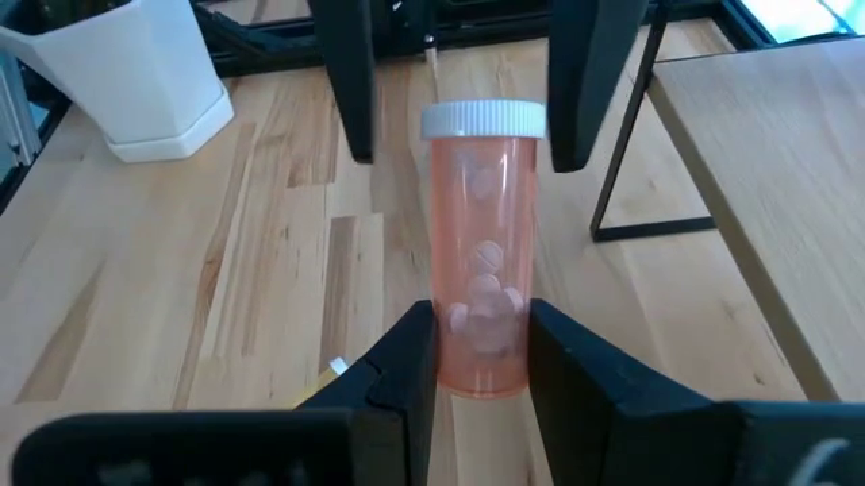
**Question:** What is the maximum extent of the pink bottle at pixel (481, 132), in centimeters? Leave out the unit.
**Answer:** 6.3

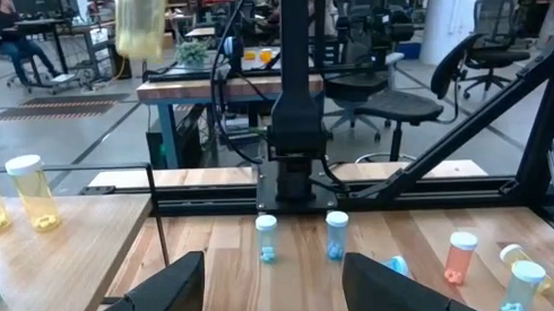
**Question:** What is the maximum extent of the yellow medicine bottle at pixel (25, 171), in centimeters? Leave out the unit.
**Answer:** 6.5

